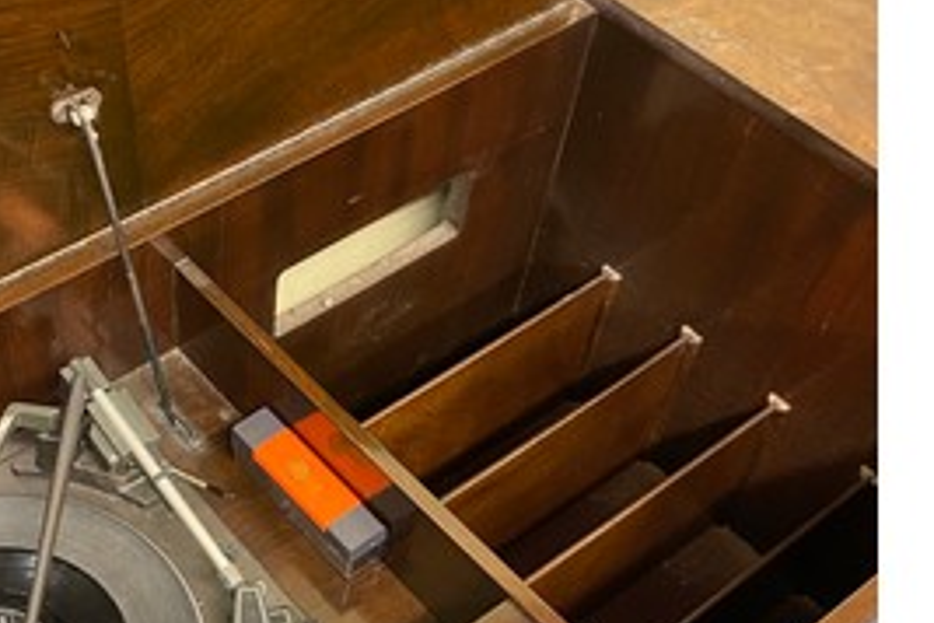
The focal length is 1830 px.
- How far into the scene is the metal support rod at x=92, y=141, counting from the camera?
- 1.138 m
